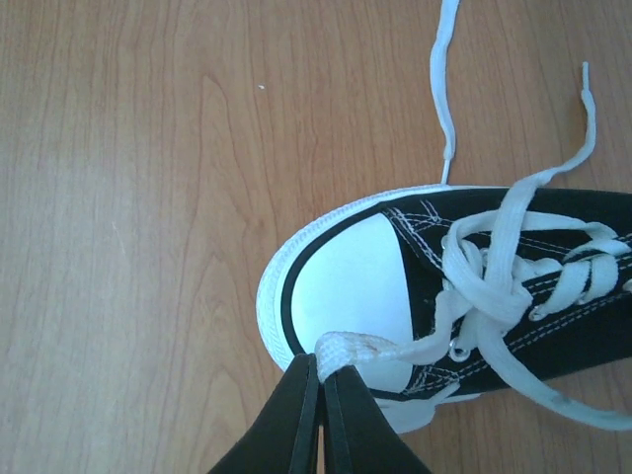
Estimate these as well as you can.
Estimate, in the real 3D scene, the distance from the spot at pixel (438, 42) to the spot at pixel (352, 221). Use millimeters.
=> 130 millimeters
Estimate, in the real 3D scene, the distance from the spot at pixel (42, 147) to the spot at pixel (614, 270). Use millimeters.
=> 246 millimeters
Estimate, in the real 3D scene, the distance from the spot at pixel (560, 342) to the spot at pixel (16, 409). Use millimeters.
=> 222 millimeters
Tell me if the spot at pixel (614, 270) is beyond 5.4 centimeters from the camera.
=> yes
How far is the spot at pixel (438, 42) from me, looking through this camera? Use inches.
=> 8.4 inches
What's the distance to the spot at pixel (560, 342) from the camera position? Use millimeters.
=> 149 millimeters
